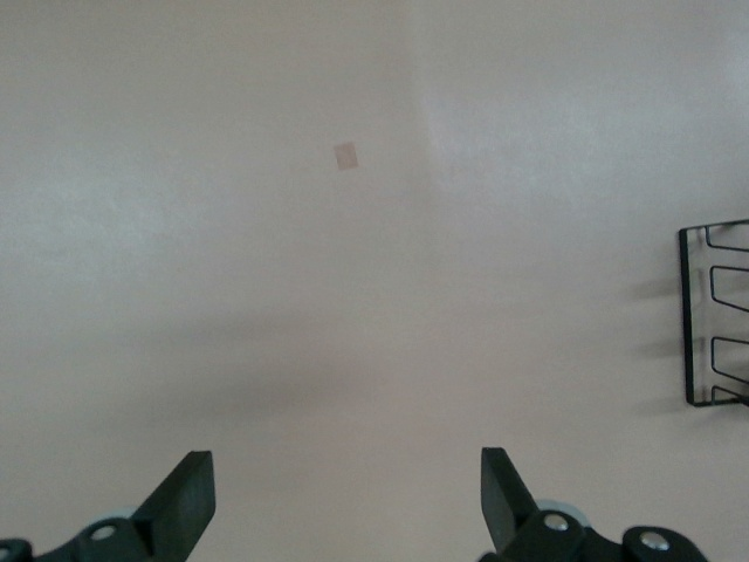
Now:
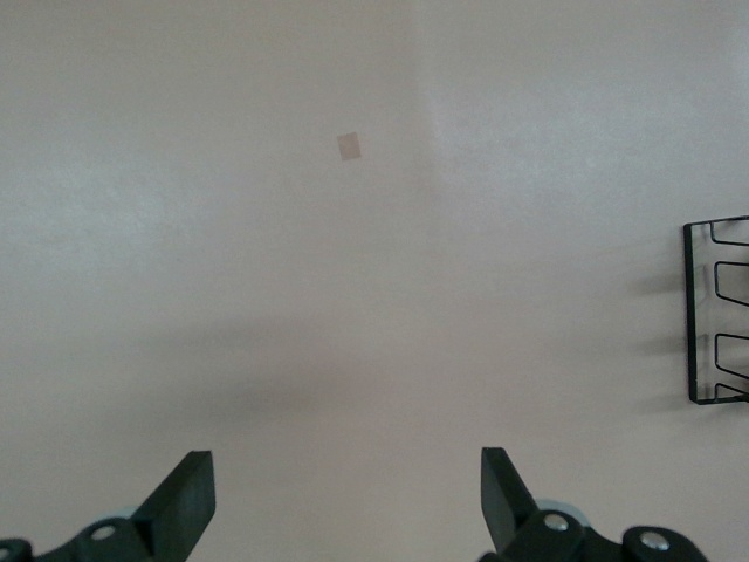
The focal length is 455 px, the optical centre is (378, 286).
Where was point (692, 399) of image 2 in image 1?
[689, 402]
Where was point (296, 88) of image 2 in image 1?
[293, 99]
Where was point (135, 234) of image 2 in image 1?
[135, 246]
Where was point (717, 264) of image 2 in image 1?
[713, 268]
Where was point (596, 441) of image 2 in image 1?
[594, 444]
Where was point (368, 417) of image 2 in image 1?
[368, 423]
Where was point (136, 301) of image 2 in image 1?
[138, 311]
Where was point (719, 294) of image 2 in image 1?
[715, 298]
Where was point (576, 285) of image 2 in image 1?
[573, 290]
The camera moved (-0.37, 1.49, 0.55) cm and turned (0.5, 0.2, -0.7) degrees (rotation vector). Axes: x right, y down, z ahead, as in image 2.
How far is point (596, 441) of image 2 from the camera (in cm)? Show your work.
Match in image 1: (594, 444)
Lens distortion: small
Corrected for the turn = (594, 444) rotated by (-0.5, -0.2, 0.7) degrees = (591, 451)
Shift in y = 451 - 441 = 10 px
Pixels from centre = 451 - 286 = 165 px
Depth = (focal length * move down - pixels from centre * move ahead) / shift = (455 * 1.49 - 165 * 0.55) / 10 = (677.95 - 90.75) / 10 = 587.2 / 10 = 58.7 cm
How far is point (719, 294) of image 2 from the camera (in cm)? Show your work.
Match in image 1: (715, 298)
Lens distortion: small
Corrected for the turn = (715, 298) rotated by (-0.5, -0.2, 0.7) degrees = (712, 306)
Shift in y = 306 - 294 = 12 px
Pixels from centre = 306 - 286 = 20 px
Depth = (focal length * move down - pixels from centre * move ahead) / shift = (455 * 1.49 - 20 * 0.55) / 12 = (677.95 - 11) / 12 = 666.95 / 12 = 55.6 cm
